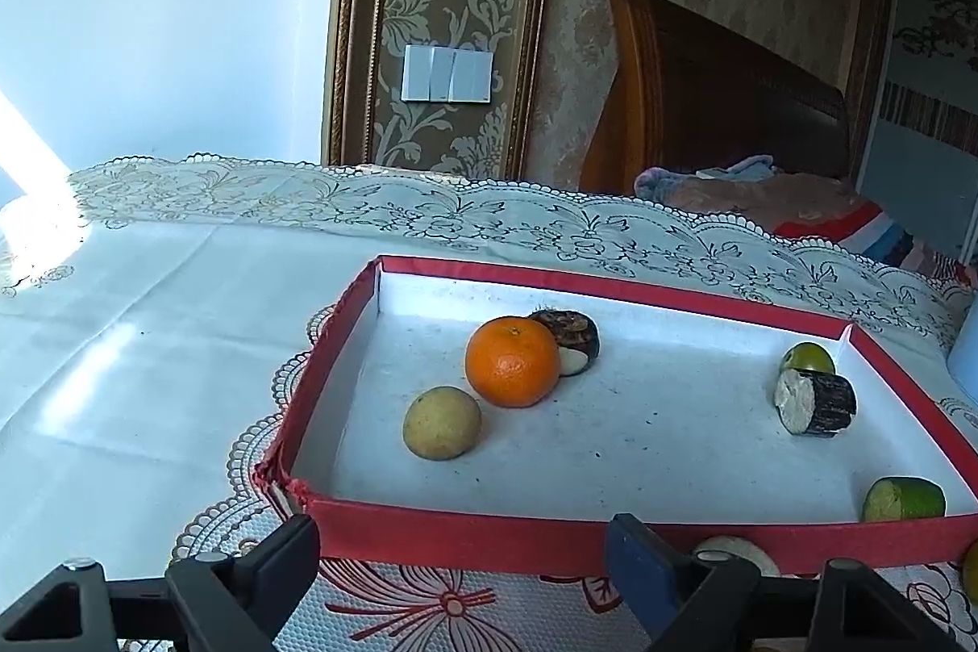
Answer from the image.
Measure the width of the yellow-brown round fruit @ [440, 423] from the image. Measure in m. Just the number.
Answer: 0.030
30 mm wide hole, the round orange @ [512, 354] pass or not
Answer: No.
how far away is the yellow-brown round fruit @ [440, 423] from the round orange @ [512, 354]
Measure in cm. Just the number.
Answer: 5.3
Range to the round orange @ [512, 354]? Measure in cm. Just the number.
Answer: 26.2
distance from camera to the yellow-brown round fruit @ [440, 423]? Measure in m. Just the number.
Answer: 0.229
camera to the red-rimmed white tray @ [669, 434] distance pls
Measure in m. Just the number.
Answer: 0.272
